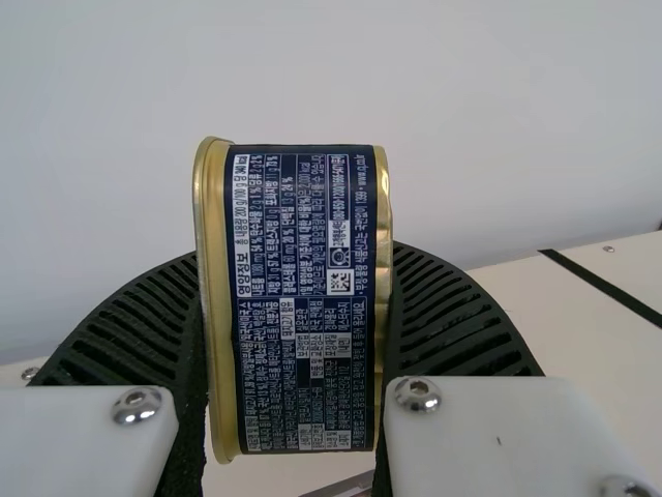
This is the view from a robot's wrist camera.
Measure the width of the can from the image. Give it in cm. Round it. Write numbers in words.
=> Five centimetres
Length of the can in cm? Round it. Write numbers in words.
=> Eight centimetres
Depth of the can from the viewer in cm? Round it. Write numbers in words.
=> Ten centimetres
